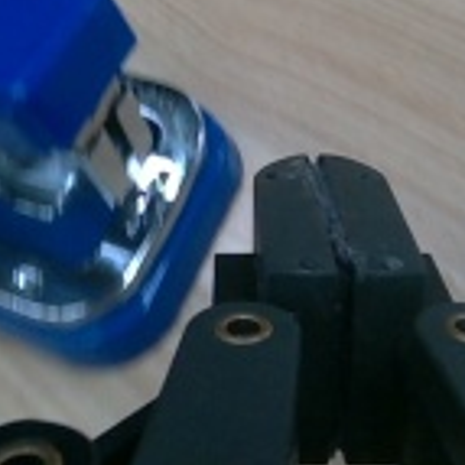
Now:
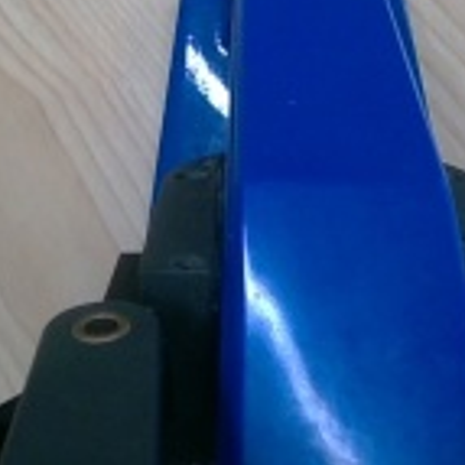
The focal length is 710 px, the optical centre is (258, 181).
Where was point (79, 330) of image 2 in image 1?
on the gripper
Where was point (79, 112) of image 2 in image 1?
out of view
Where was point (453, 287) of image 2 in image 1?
on the gripper
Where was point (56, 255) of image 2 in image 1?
out of view
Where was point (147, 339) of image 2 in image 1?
on the gripper
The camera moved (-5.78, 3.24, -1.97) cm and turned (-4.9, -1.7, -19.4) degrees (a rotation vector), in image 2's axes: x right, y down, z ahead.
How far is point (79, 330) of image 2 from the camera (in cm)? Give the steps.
Match in image 1: it moves with the camera, so can't triangulate
Estimated depth ≈ 7.0 cm
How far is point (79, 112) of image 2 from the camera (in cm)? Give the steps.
Match in image 1: out of view, so can't triangulate
Estimated depth ≈ 15.0 cm
